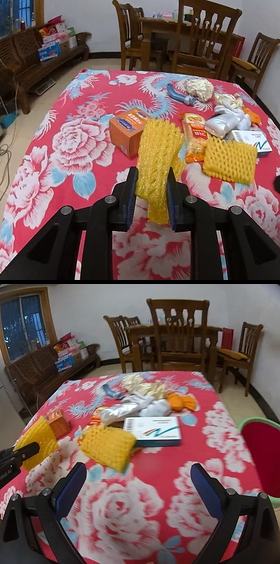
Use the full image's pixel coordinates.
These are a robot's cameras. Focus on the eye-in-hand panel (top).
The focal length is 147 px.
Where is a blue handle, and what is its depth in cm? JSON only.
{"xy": [179, 96], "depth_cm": 31.9}
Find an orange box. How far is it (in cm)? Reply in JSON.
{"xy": [127, 132], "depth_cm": 17.5}
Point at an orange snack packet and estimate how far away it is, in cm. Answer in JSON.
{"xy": [195, 134], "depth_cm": 21.5}
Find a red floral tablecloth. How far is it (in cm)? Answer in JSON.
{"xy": [79, 141], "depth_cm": 21.2}
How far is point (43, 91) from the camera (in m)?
1.346
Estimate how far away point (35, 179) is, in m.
0.152
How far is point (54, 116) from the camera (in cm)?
25.0
